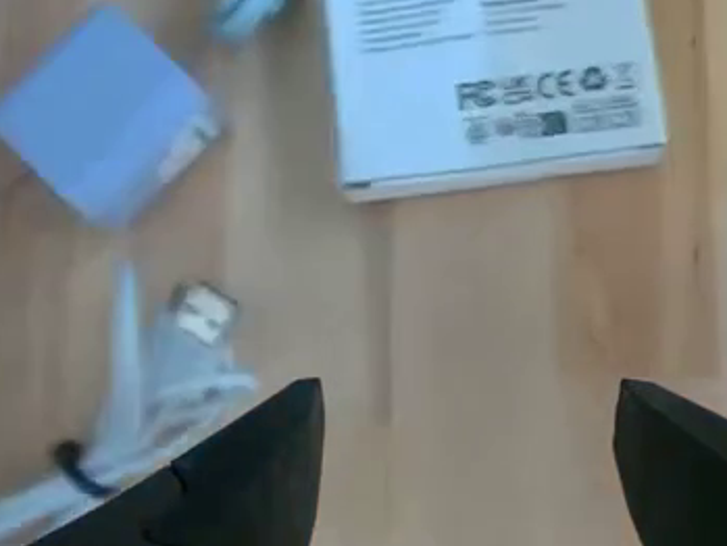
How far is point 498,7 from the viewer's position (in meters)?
0.18

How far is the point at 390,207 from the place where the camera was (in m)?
0.18

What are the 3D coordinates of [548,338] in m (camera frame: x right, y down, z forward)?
(0.048, 0.017, 0.173)

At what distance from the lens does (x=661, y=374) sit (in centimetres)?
16.8

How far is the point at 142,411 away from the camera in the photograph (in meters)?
0.18

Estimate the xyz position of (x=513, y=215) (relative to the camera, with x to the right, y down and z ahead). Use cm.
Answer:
(4.0, -1.5, 17.9)

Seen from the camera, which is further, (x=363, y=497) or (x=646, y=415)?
(x=363, y=497)

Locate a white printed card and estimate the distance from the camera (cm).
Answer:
(494, 53), 17.5 cm

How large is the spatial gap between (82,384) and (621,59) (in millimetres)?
166

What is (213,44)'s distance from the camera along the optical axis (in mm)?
200

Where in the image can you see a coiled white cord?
(140, 417)

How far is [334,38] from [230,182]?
0.157ft

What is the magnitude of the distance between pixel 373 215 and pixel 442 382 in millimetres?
48

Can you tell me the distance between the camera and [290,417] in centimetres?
8.8

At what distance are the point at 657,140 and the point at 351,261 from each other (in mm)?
84

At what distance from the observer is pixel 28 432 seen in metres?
0.19

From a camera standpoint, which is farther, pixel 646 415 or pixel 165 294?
pixel 165 294

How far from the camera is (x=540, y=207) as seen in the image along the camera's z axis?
0.18 metres

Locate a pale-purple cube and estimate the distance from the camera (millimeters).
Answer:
(105, 115), 187 millimeters
